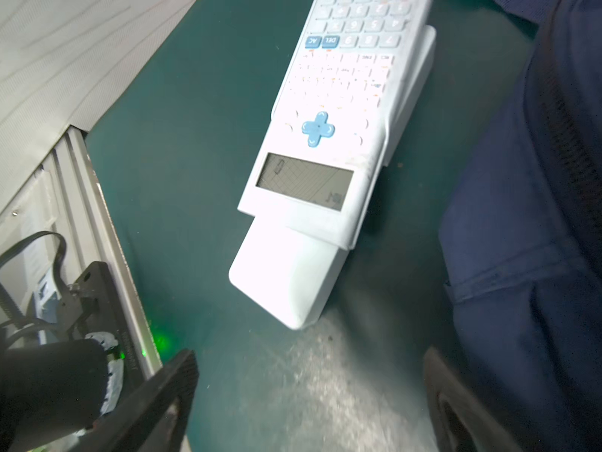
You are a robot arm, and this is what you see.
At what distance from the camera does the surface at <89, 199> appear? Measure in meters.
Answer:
Approximately 0.296 m.
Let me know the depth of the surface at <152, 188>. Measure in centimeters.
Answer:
26.0 cm from the camera.
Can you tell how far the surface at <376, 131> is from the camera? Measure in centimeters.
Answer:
Close to 13.4 cm.
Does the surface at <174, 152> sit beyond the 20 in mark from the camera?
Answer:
No.
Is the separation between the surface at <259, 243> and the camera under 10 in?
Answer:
Yes.
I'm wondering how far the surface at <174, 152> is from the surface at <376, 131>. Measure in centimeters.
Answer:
21.2 cm or so.
